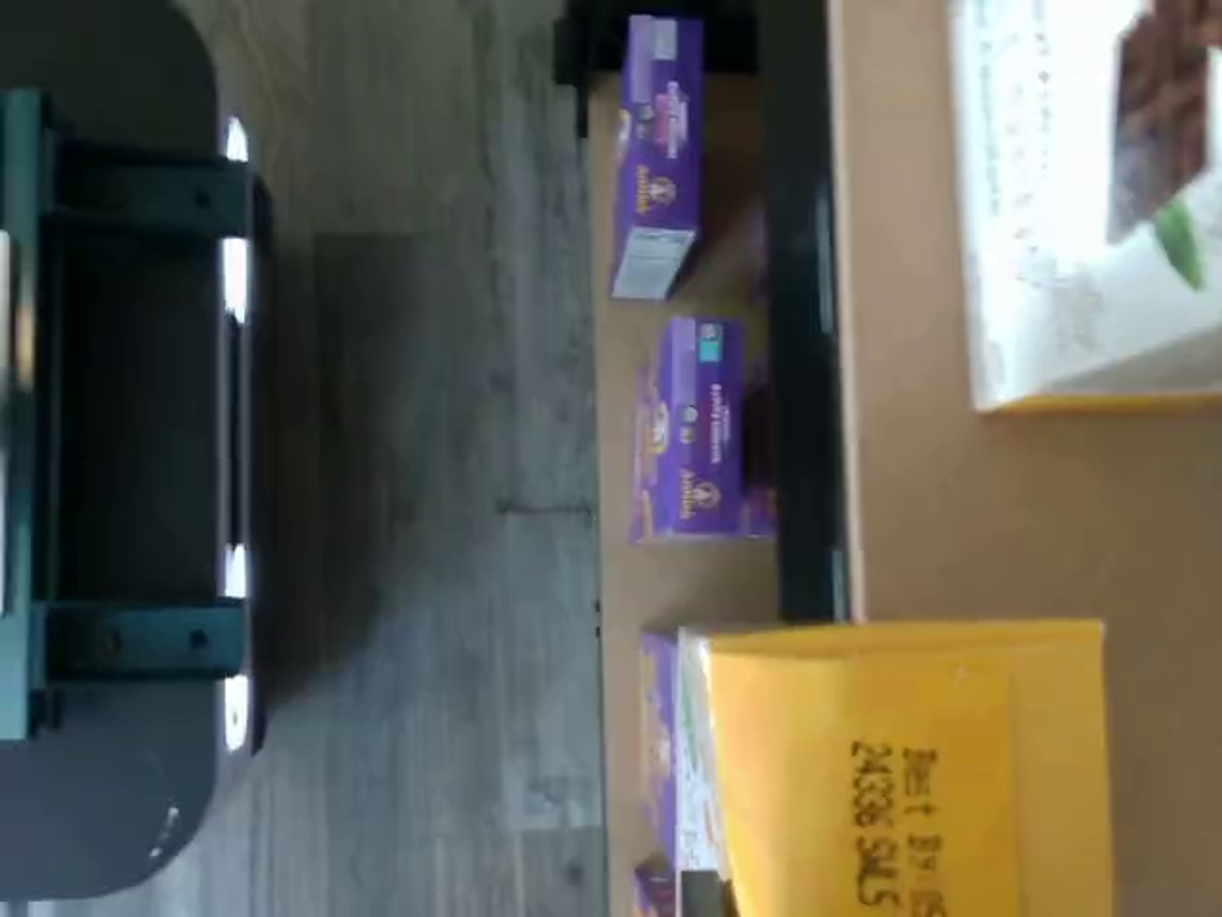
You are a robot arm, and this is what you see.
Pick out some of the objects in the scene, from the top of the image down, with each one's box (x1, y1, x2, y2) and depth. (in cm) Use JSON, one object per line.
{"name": "white food box", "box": [951, 0, 1222, 411], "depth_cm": 21.6}
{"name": "purple box", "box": [611, 15, 703, 300], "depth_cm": 74.0}
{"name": "purple box", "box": [630, 317, 752, 543], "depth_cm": 72.5}
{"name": "purple box", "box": [640, 632, 682, 864], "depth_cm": 79.5}

